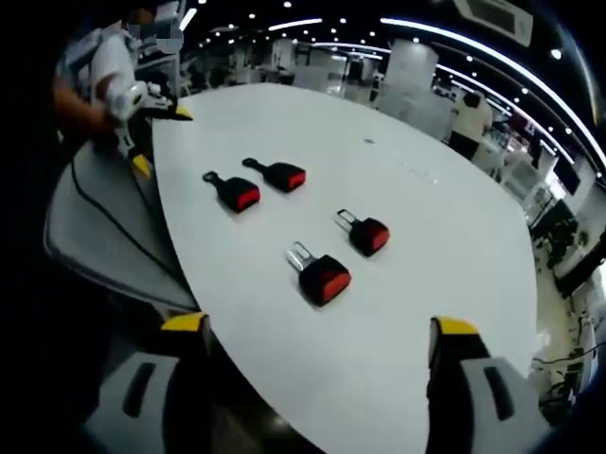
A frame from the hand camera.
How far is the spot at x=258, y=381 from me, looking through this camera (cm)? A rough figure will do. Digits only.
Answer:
16
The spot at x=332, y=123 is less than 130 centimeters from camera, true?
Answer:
Yes
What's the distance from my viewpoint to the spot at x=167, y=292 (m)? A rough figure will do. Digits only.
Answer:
0.19
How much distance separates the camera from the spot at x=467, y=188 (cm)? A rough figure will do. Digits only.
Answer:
54
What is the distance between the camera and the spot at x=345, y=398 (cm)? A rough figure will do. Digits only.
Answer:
15
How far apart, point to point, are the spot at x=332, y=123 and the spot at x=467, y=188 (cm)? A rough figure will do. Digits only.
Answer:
57
